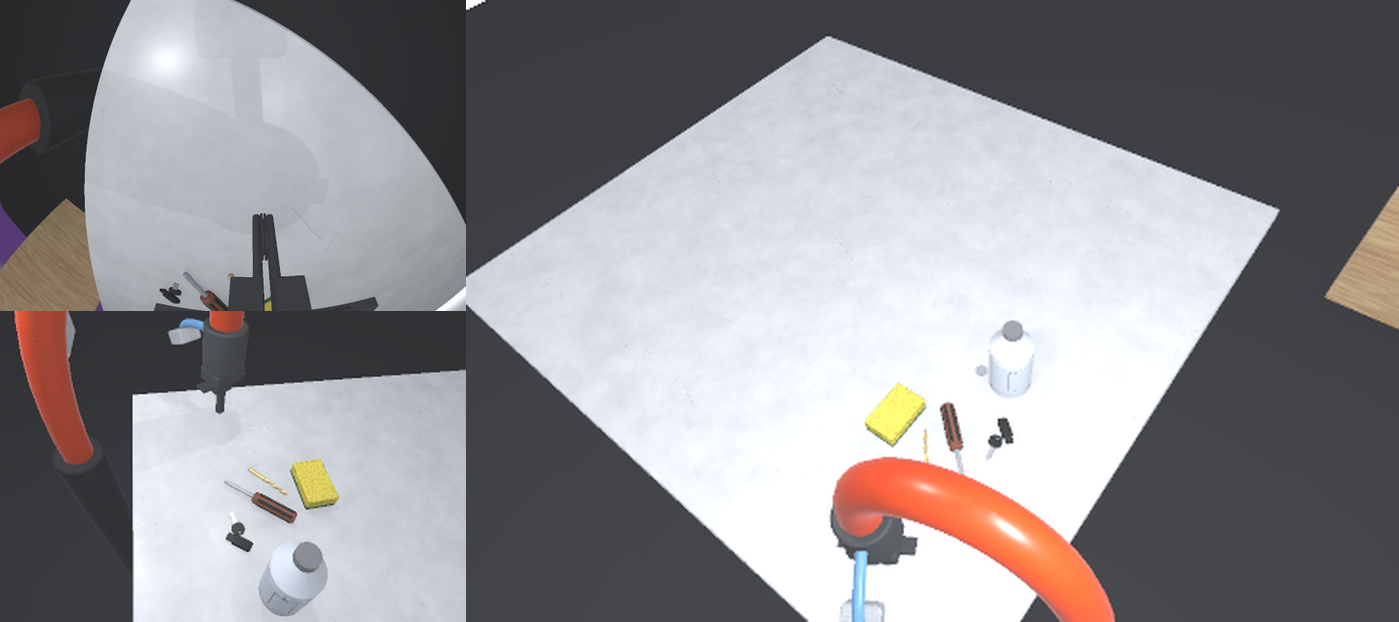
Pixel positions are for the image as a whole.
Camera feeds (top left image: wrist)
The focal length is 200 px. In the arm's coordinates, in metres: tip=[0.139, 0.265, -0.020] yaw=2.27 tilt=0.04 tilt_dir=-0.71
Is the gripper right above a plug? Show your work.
Plug: pixel (170, 296)
Where the gripper would land: (262, 192)
Error right in the picture: about -0.138 m
Error up in the picture: about -0.216 m
Picture right, in the arm's axes = (cos(yaw), sin(yaw)) = (cos(2.27), sin(2.27)) = (-0.644, 0.765)
Picture up, in the arm's axes = (-sin(yaw), cos(yaw)) = (-0.765, -0.644)
Move = error right * picture right + error up * picture up = -0.138 * (-0.644, 0.765) + (-0.216) * (-0.765, -0.644) = (0.254, 0.034) m
New position = tip + move = (0.139, 0.265) + (0.254, 0.034) = (0.393, 0.299) m
Length of the move = sqrt(0.254^2 + 0.034^2) = 0.256 m
Lined up (within 0.02 m)? 0.256 >= 0.02, so no
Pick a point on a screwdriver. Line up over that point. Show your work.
Screwdriver: pixel (207, 296)
Where the gripper would land: (262, 192)
Error right in the picture: about -0.067 m
Error up in the picture: about -0.179 m
Picture right, in the arm's axes = (cos(yaw), sin(yaw)) = (cos(2.27), sin(2.27)) = (-0.644, 0.765)
Picture up, in the arm's axes = (-sin(yaw), cos(yaw)) = (-0.765, -0.644)
Move = error right * picture right + error up * picture up = -0.067 * (-0.644, 0.765) + (-0.179) * (-0.765, -0.644) = (0.180, 0.064) m
New position = tip + move = (0.139, 0.265) + (0.180, 0.064) = (0.319, 0.329) m
Length of the move = sqrt(0.180^2 + 0.064^2) = 0.191 m
Already lined up (within 0.02 m)? 0.191 >= 0.02, so no
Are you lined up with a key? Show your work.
Key: pixel (175, 289)
Where the gripper would land: (262, 192)
Error right in the picture: about -0.126 m
Error up in the picture: about -0.196 m
Picture right, in the arm's axes = (cos(yaw), sin(yaw)) = (cos(2.27), sin(2.27)) = (-0.644, 0.765)
Picture up, in the arm's axes = (-sin(yaw), cos(yaw)) = (-0.765, -0.644)
Move = error right * picture right + error up * picture up = -0.126 * (-0.644, 0.765) + (-0.196) * (-0.765, -0.644) = (0.231, 0.030) m
New position = tip + move = (0.139, 0.265) + (0.231, 0.030) = (0.370, 0.295) m
Length of the move = sqrt(0.231^2 + 0.030^2) = 0.233 m
Lined up (within 0.02 m)? 0.233 >= 0.02, so no
